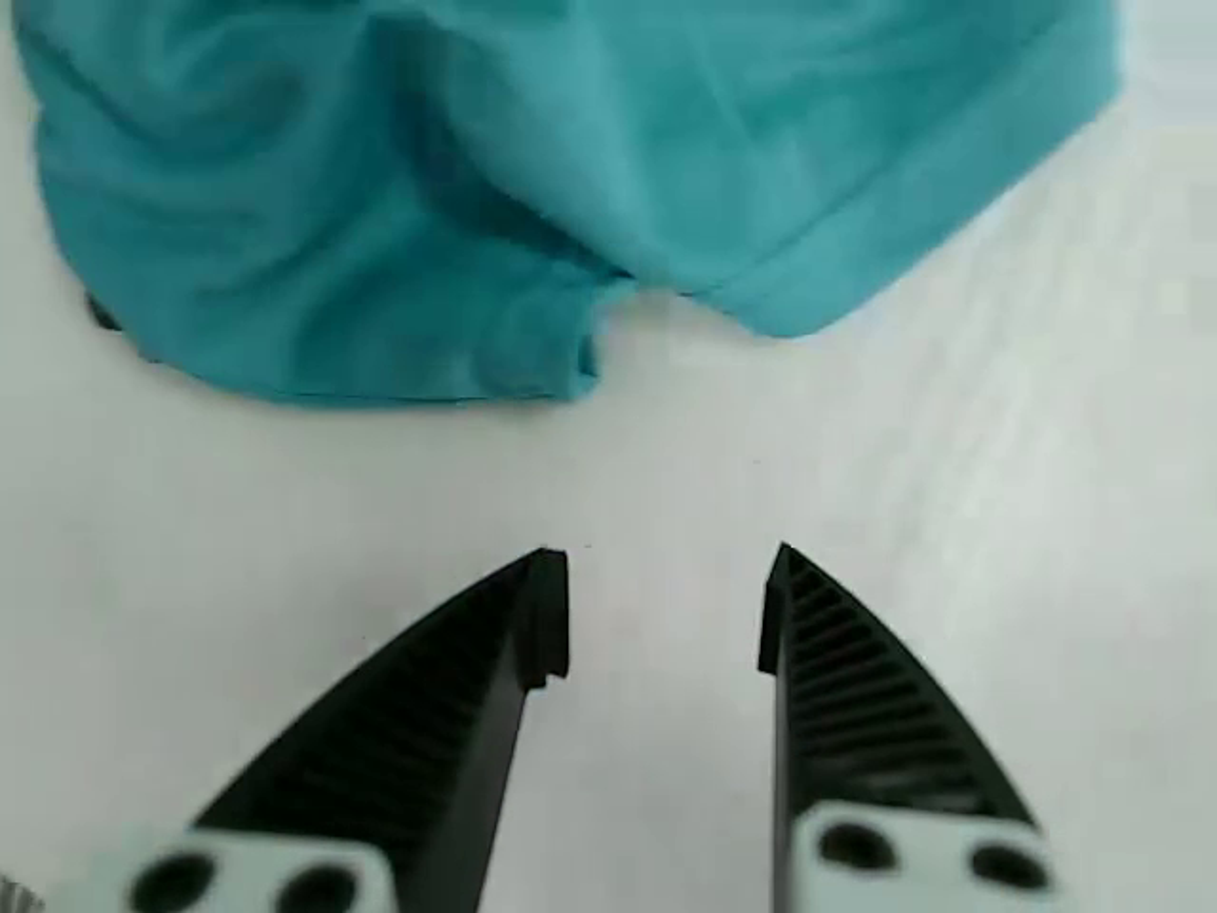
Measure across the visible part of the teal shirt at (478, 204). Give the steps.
True size ≈ 21.3 cm
Edge pixels: (46, 204), (987, 204)
Size in pixels = 987 - 46 = 941 px
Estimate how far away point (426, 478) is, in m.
0.203
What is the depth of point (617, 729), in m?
0.194
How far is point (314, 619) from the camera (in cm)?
20.9
